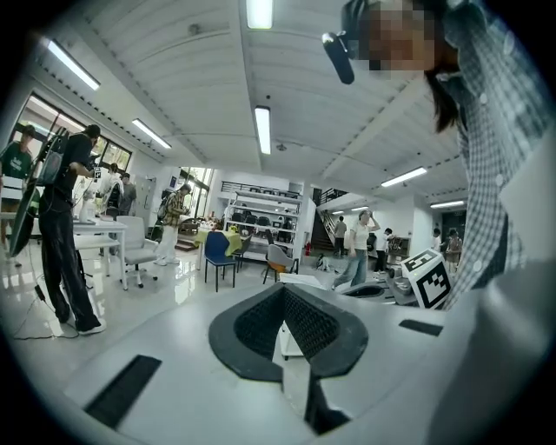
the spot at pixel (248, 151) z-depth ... 3.1 meters
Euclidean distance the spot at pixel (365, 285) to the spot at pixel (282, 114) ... 2.5 meters
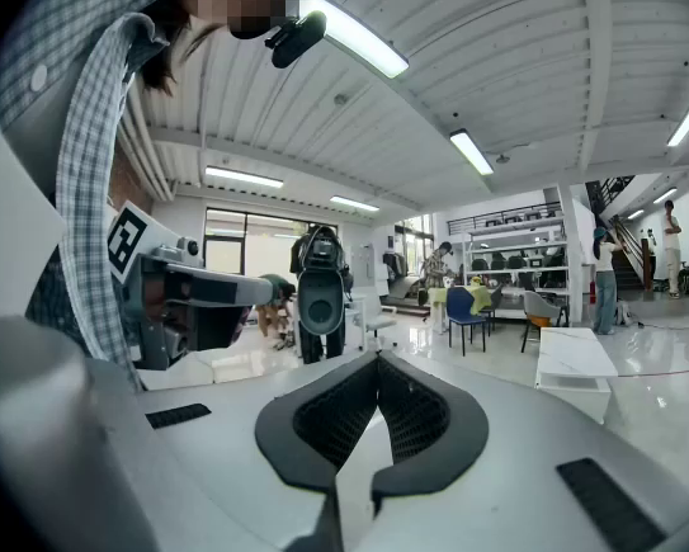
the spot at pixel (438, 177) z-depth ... 3.1 meters
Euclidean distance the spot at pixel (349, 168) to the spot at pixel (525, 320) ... 4.3 meters
